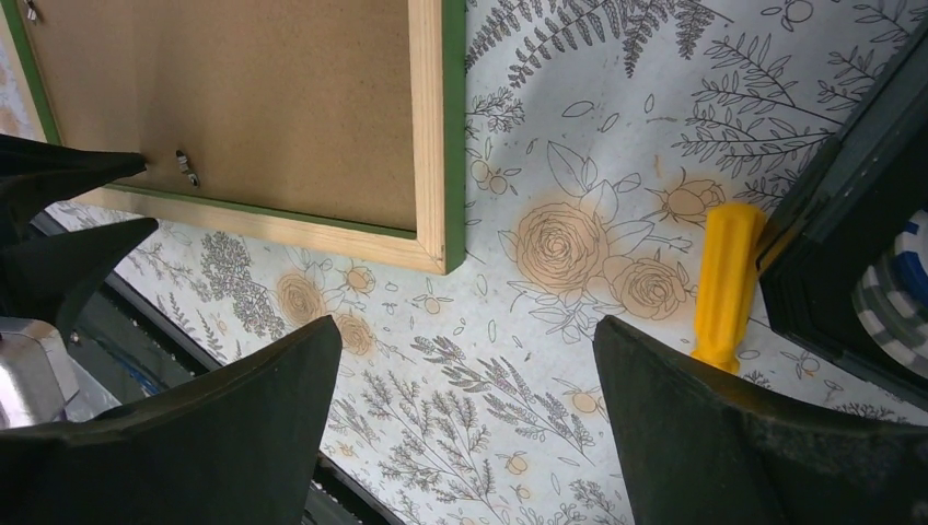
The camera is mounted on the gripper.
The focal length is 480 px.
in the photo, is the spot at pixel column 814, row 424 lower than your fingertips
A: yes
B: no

A

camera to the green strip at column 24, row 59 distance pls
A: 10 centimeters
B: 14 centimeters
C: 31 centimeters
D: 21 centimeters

C

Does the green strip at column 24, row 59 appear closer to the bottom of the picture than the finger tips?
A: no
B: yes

A

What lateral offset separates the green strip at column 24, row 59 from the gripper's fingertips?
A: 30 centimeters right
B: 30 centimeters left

B

